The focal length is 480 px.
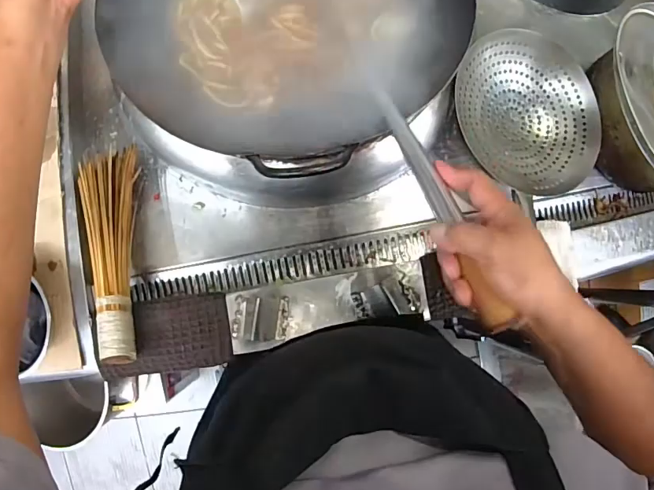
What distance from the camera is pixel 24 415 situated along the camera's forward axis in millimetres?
240

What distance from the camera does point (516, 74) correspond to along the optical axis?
640 millimetres

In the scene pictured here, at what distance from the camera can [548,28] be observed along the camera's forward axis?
28.54 inches

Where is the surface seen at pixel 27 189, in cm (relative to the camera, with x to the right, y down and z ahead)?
(-17.8, -3.3, 24.7)

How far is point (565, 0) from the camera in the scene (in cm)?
70.4

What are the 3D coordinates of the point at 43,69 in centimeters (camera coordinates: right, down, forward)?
(-16.9, -10.8, 24.1)

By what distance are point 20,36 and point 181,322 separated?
443mm

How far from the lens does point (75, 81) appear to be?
2.157ft

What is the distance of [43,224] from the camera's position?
0.603 metres

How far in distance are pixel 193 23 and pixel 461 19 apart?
1.085 ft

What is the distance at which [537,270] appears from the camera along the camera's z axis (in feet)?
1.072

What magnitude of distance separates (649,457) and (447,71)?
412mm

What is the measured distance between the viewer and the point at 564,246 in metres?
0.575

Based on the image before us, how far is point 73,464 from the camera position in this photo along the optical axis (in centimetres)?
128.8

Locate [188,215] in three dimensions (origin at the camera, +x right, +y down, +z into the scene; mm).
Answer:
(-198, -42, 668)
